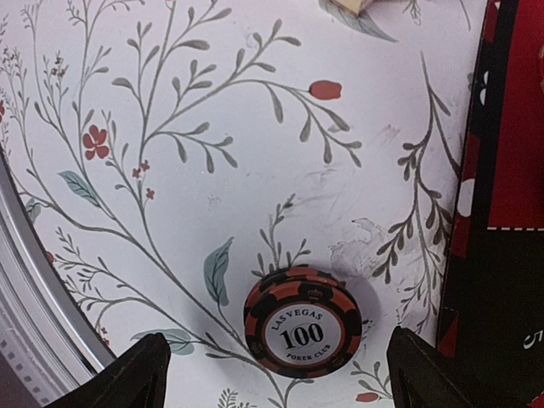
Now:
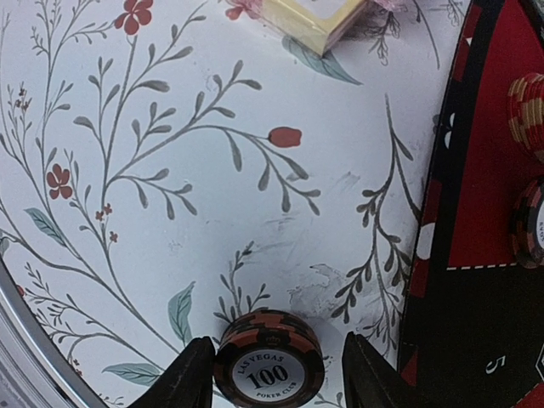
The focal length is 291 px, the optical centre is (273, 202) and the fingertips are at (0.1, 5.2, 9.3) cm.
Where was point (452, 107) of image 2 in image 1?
[485, 66]
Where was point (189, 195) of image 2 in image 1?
[229, 147]
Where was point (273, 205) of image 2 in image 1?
[314, 156]
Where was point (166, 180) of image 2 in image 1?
[206, 134]
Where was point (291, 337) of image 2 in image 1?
[334, 293]
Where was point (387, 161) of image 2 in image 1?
[425, 116]
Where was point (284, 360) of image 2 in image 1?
[322, 318]
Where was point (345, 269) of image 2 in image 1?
[387, 225]
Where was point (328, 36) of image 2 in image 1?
out of view
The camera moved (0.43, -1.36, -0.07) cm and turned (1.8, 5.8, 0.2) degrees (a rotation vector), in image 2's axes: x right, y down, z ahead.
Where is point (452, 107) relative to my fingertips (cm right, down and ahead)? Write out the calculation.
Match in image 1: (485, 66)
Lens distortion: too large to triangulate
Depth: about 9.2 cm
Right of the camera: about 6.8 cm
Down from the camera: about -3.6 cm
Offset = (right, down, depth) - fingertips = (6.8, -3.6, 9.2) - (0.1, 5.2, 9.3) = (6.7, -8.8, -0.1) cm
Between the fingers? no
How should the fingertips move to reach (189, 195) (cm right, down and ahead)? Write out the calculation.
Match in image 1: (229, 147)
Lens distortion: small
With the camera's turn undone = (229, 147) rotated by (-1.8, -5.8, -0.2) degrees = (198, 156)
Shift in y = 156 - 195 = -39 px
Pixels from centre = 156 - 202 = -46 px
Depth = (focal length * move down - pixels from centre * move ahead) / shift = (291 * (-1.36) - (-46) * (-0.07)) / (-39) = (-395.76 - 3.22) / (-39) = -398.98 / (-39) = 10.2 cm
Right of the camera = (x - centre x) * depth / focal length = (189 - 273) * 10.2 / 291 = -2.9 cm
Down from the camera = (y - centre y) * depth / focal length = (195 - 202) * 10.2 / 291 = -0.2 cm
Offset = (right, down, depth) - fingertips = (-2.9, -0.2, 10.2) - (0.1, 5.2, 9.3) = (-3.0, -5.4, 0.9) cm
Between the fingers? no
